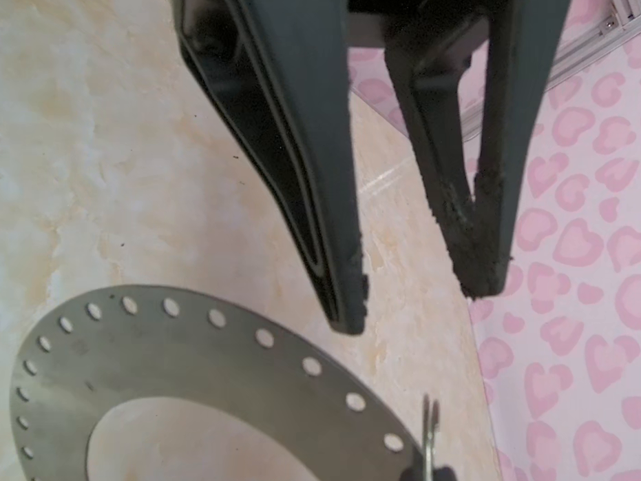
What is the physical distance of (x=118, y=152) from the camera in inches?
15.54

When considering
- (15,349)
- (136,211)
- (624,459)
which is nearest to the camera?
(15,349)

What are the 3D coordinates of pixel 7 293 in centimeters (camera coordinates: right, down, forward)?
(-17.0, 2.7, 31.1)

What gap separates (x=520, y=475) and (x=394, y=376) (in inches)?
10.35

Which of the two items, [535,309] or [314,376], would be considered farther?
[535,309]

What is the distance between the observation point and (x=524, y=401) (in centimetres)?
62.3

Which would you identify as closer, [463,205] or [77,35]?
[463,205]

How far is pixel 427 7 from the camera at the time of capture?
0.119 m

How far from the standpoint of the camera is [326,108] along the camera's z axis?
3.19 inches

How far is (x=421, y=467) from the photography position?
0.092m

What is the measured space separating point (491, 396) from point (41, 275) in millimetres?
576

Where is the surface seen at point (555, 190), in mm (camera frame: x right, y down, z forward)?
(382, -76, 686)

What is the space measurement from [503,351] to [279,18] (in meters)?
0.689

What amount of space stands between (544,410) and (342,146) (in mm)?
647

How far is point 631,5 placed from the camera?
62.1 cm

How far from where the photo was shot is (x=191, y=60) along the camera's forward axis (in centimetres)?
12.1

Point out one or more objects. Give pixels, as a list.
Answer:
- flat grey metal ring-shaped keyring (196, 360)

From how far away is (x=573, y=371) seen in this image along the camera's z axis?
58.5 centimetres
